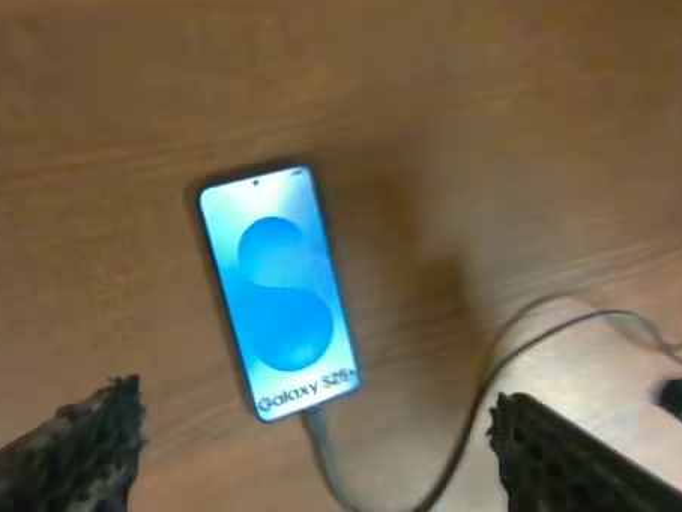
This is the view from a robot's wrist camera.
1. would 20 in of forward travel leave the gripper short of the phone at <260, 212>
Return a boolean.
False
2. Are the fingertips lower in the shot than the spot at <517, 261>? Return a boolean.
True
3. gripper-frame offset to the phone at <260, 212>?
1.6 in to the left, 1.8 in down, 8.4 in forward
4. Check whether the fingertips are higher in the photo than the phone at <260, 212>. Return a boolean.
False
